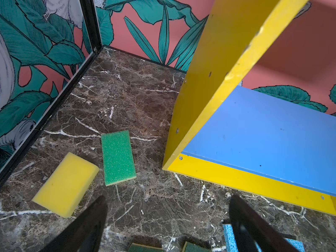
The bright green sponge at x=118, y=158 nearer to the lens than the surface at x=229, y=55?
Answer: No.
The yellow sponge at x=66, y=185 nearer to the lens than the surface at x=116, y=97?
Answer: Yes.
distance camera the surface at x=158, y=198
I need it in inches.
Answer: 13.3 in.
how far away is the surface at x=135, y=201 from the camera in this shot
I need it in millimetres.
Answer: 326 mm.
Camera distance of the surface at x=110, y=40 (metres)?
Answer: 0.544 m.
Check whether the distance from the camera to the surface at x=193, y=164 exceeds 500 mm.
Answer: No.
